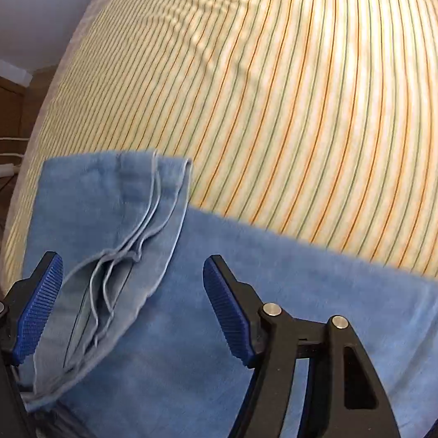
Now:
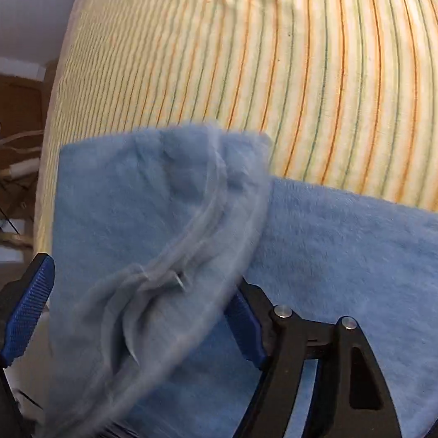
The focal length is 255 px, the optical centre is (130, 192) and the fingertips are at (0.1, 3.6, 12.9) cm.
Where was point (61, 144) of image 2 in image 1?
[44, 158]
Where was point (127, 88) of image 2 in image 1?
[111, 124]
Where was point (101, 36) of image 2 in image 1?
[96, 69]
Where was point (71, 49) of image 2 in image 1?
[66, 74]
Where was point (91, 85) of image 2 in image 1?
[80, 112]
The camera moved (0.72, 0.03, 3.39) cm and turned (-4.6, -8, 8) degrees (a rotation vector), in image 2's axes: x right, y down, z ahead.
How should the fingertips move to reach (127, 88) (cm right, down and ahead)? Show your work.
Same point in image 1: (111, 124)
Lens distortion: too large to triangulate
Depth by eye ≈ 17.5 cm
Right of the camera ≈ -0.2 cm
Down from the camera ≈ -7.6 cm
Offset = (right, down, depth) - fingertips = (-0.2, -7.6, 17.5) - (0.1, 3.6, 12.9) = (-0.3, -11.2, 4.6) cm
Would the fingertips close on that exact spot? no
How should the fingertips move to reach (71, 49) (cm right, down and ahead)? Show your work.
Same point in image 1: (66, 74)
Lens distortion: large, but it has little effect on this depth
With the camera's turn undone = (66, 74) rotated by (4.6, 8, -8) degrees = (84, 60)
Parallax in x = 84 - 71 = 13 px
Pixels from centre = 84 - 130 = -46 px
Depth = (focal length × move right - pixels from centre × move ahead) / parallax = (255 × 0.72 - (-46) × 3.39) / 13 = (183.6 - (-155.94)) / 13 = 339.54 / 13 = 26.1 cm
Right of the camera ≈ -7.0 cm
Down from the camera ≈ -16.8 cm
Offset = (right, down, depth) - fingertips = (-7.0, -16.8, 26.1) - (0.1, 3.6, 12.9) = (-7.1, -20.4, 13.2) cm
Would the fingertips close on that exact spot? no
